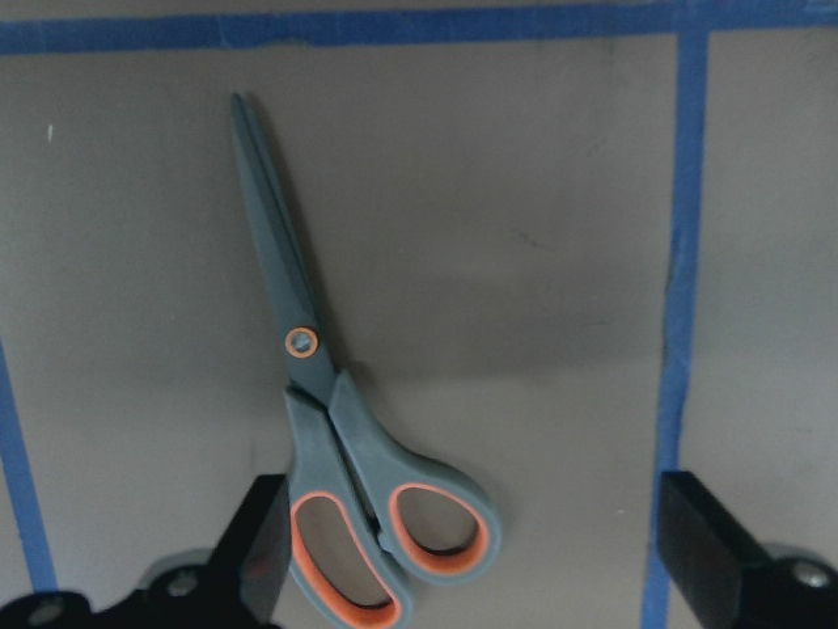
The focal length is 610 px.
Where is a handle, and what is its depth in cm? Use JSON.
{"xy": [388, 471], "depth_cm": 21.3}
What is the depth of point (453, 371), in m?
0.212
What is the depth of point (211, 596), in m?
0.094
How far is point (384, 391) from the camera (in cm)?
21.3
